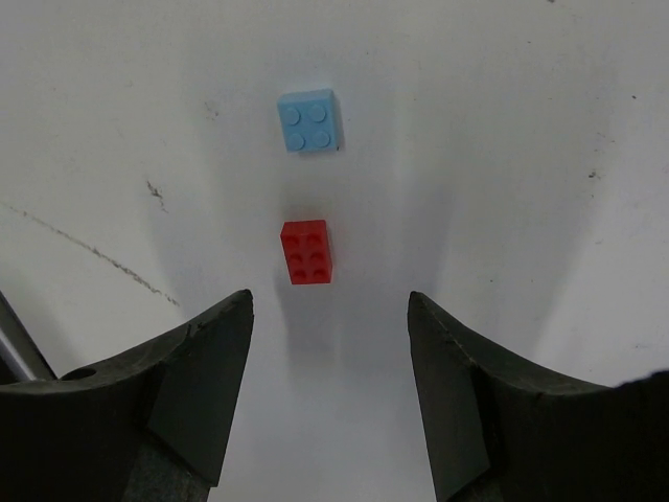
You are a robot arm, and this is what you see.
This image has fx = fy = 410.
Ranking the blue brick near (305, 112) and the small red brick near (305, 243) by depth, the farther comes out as the small red brick.
